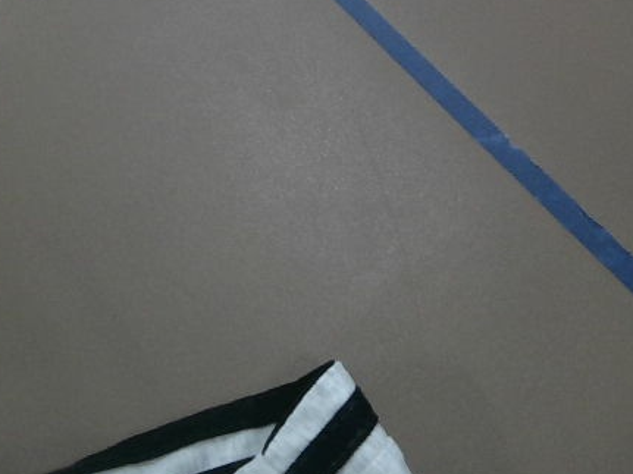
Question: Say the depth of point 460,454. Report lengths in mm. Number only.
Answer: 218

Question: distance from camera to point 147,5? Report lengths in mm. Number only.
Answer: 326

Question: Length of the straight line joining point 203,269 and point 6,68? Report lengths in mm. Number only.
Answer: 150

